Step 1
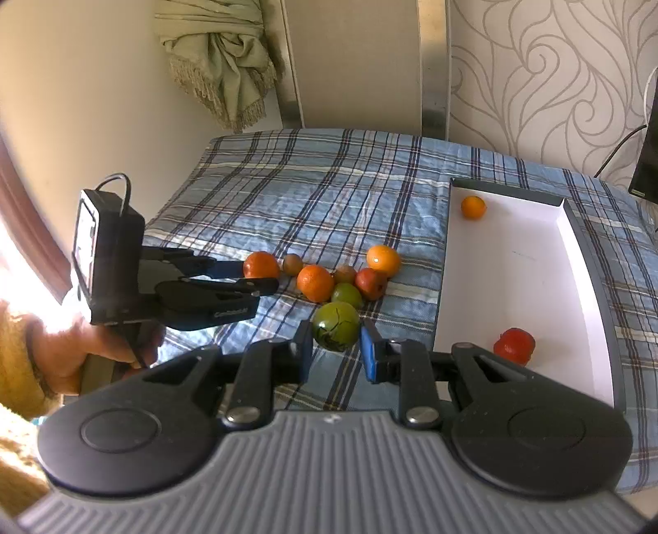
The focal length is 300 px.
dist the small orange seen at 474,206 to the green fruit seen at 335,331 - 0.30 metres.
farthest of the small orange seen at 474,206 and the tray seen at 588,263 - The small orange.
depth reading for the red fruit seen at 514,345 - 0.20 metres.
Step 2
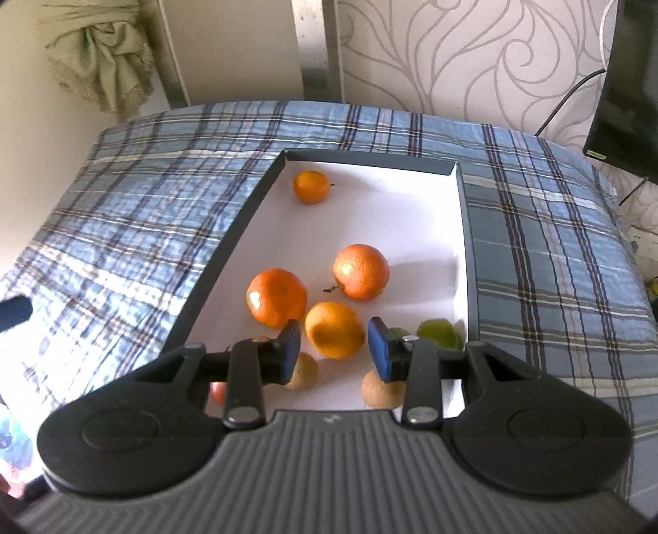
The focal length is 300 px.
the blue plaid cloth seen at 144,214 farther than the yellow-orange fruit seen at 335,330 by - 0.16 metres.
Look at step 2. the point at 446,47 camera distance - 0.41 metres.
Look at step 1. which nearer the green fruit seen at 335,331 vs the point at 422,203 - The green fruit seen at 335,331.
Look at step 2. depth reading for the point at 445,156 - 0.34 metres.
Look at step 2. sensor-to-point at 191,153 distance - 0.40 metres.
